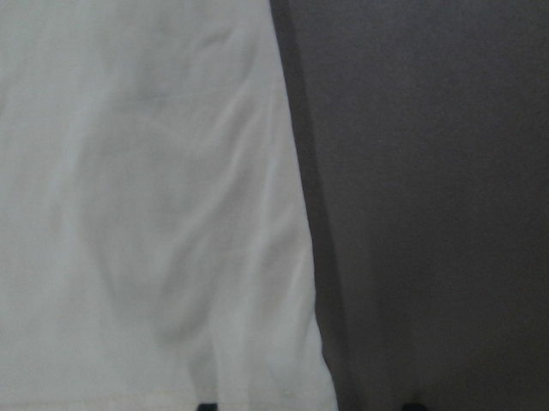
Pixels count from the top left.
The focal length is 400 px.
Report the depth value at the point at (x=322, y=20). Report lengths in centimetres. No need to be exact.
15 centimetres
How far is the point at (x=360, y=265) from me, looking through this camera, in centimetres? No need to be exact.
15 centimetres
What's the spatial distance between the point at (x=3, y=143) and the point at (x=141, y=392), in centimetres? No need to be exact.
12 centimetres
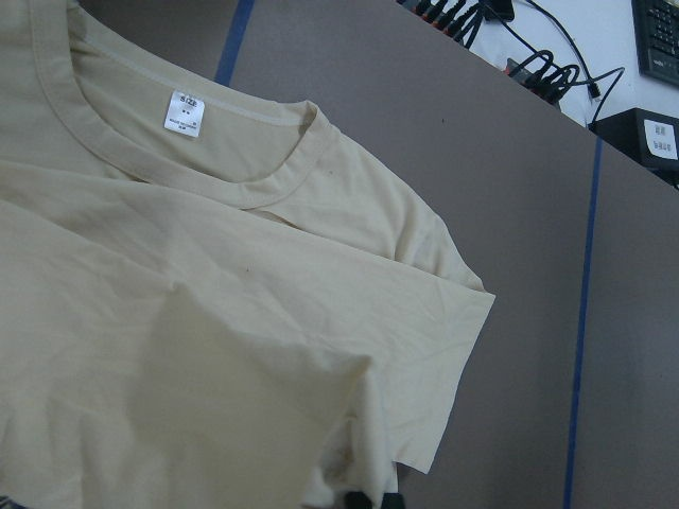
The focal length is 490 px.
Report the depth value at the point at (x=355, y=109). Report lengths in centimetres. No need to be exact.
38 centimetres
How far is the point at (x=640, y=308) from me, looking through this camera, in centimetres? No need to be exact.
55 centimetres
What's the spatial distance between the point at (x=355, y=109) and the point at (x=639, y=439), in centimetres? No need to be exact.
46 centimetres
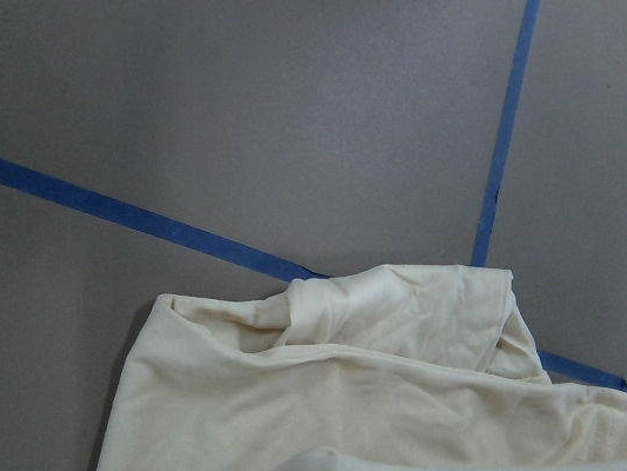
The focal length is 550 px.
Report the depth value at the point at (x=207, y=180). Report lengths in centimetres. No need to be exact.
26 centimetres
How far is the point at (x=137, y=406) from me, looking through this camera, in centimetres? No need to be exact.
23 centimetres
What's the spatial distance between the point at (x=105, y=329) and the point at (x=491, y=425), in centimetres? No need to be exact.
21 centimetres
